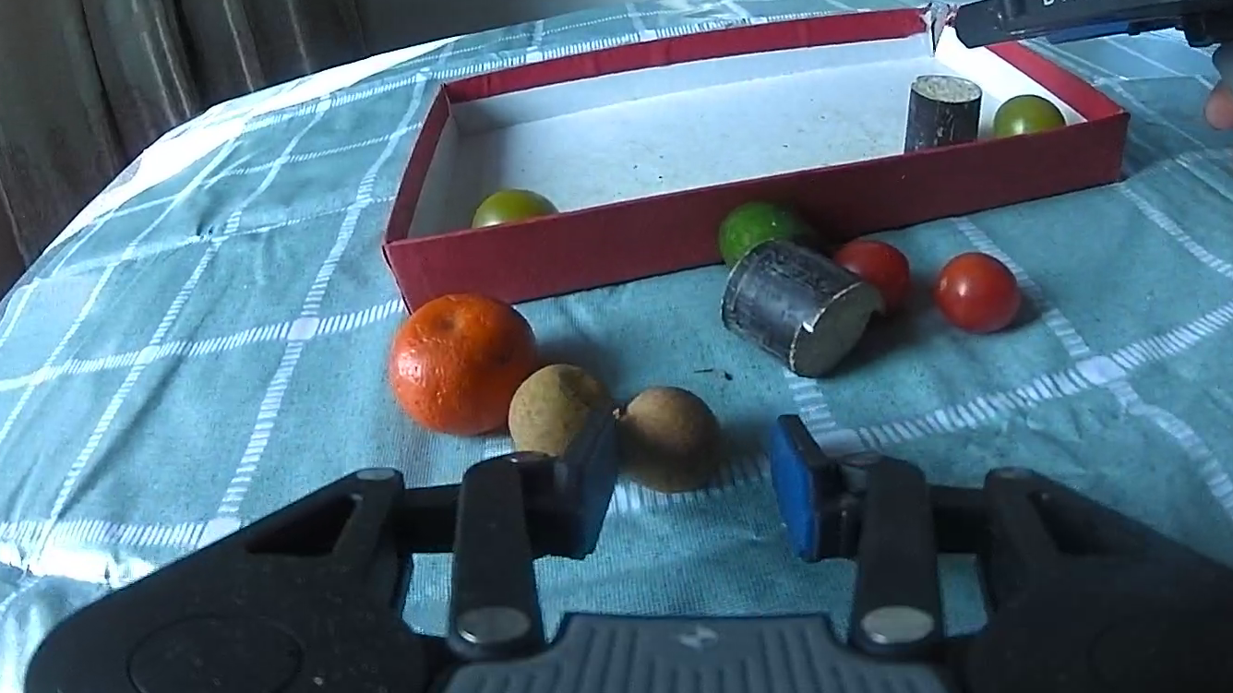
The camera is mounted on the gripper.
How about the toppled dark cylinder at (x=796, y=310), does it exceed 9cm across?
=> No.
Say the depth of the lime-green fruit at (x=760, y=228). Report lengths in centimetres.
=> 22.3
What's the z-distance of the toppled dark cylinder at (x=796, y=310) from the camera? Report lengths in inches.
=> 7.4
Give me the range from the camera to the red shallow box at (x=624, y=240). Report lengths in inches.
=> 9.4
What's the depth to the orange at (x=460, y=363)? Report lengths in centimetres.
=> 18.1
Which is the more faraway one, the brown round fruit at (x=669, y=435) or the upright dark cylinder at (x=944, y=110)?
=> upright dark cylinder
